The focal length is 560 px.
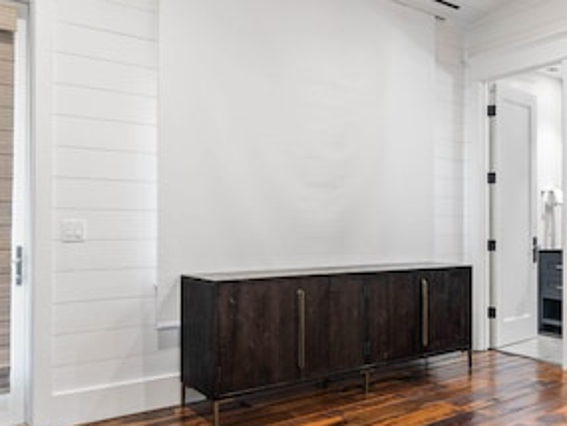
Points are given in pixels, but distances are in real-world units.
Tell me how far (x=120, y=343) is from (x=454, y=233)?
3098mm

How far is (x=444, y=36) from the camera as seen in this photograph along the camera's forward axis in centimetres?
508

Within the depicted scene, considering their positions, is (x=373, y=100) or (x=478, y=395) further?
(x=373, y=100)

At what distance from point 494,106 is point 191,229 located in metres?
3.20

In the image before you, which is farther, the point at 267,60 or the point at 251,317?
the point at 267,60

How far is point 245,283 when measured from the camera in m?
3.30

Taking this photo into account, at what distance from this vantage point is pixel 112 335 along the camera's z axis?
3392 mm

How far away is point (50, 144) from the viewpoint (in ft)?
10.6

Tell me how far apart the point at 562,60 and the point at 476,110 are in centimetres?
90

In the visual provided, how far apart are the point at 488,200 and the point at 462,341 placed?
4.88 ft

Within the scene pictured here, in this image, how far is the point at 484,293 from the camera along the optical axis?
506 cm

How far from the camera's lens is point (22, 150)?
130 inches

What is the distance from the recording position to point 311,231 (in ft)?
13.5

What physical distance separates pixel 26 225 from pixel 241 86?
62.9 inches

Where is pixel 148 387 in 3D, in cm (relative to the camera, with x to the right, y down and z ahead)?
(-83, 109, 349)

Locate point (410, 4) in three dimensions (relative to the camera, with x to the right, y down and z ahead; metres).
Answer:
(1.08, -1.74, 4.73)

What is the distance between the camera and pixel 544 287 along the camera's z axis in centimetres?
603

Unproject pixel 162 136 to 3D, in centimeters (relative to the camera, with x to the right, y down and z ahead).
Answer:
(-74, -47, 352)

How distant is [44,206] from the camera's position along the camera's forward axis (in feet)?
10.5

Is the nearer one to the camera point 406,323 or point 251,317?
point 251,317

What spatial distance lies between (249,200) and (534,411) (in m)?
2.27
